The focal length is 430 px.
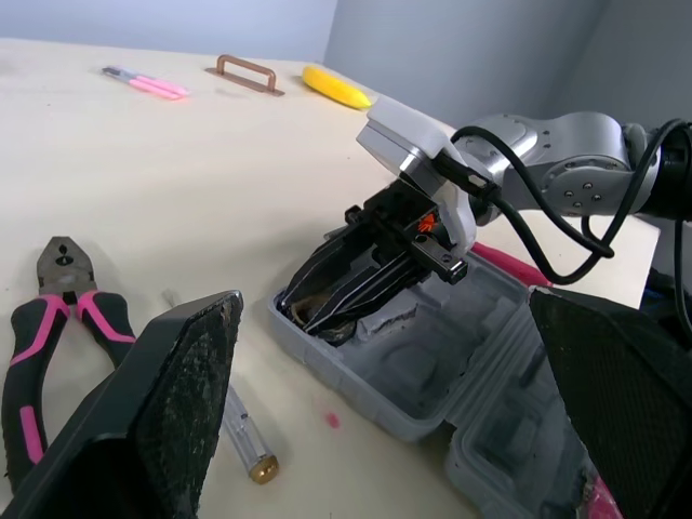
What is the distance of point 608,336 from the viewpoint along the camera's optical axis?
0.240 feet

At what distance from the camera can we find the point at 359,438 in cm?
21.9

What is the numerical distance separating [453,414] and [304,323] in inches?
3.66

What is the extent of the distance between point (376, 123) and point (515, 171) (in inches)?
3.97

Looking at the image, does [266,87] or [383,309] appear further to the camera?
[266,87]

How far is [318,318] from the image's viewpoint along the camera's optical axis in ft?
0.784

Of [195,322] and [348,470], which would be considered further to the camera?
[348,470]

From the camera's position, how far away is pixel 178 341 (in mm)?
68

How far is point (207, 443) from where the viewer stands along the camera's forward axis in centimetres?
7.8

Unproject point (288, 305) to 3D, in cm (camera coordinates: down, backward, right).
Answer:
(2.5, -24.8, -3.5)

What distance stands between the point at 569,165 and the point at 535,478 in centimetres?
17.6

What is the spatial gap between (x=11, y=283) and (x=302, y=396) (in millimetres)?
178

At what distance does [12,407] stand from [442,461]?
19.4 centimetres

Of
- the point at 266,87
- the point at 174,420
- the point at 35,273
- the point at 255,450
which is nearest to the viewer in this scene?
the point at 174,420

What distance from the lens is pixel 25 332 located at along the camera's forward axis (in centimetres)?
19.2

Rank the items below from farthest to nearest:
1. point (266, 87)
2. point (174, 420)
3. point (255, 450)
point (266, 87) → point (255, 450) → point (174, 420)

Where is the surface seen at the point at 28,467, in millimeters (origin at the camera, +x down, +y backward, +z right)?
(73, -150, -115)

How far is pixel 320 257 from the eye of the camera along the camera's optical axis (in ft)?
0.834

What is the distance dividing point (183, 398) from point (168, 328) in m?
0.012

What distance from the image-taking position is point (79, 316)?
8.53 inches

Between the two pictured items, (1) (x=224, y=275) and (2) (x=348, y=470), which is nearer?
(2) (x=348, y=470)

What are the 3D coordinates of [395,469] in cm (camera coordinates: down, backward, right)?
(10.3, -21.1, 2.3)

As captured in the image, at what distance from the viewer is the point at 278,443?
205mm
